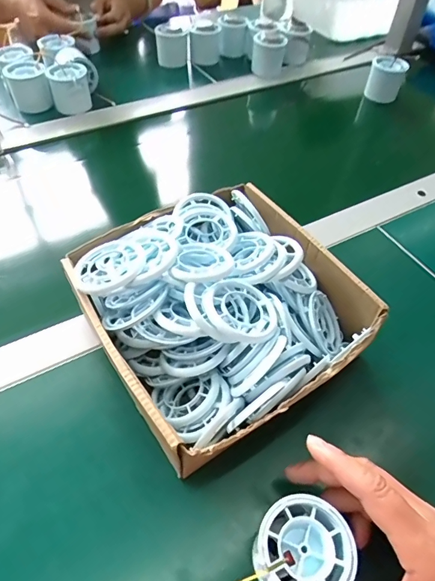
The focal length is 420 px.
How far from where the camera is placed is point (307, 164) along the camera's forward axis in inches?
41.56

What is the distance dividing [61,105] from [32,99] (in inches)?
1.53

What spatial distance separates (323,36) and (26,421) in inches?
33.73

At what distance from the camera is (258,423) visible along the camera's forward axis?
0.877 ft

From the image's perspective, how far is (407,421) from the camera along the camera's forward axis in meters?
0.487

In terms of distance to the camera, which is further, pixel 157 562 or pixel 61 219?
pixel 61 219

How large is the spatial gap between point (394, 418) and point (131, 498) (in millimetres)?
333

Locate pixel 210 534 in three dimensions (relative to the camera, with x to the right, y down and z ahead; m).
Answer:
(-0.005, 0.167, 0.285)

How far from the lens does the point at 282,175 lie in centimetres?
115.8

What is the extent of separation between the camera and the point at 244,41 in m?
0.747

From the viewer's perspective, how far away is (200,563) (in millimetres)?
275

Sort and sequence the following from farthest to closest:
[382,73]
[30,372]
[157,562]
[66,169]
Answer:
[66,169] → [382,73] → [30,372] → [157,562]

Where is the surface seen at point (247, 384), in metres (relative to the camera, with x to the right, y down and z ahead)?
(0.021, 0.067, 0.298)

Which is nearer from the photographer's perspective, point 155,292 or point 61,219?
point 155,292

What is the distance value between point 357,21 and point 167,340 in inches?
36.92

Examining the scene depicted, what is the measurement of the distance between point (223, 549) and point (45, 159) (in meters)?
1.032

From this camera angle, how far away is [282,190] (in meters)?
1.208

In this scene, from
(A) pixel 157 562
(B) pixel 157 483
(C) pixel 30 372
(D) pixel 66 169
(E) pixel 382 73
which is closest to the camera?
(A) pixel 157 562

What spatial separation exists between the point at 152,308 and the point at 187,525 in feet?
0.502

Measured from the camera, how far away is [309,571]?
24.9 cm

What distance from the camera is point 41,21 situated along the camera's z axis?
689 millimetres

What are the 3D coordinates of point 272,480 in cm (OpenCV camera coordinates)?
(4.1, 14.0, 30.8)

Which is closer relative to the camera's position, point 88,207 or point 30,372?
point 30,372
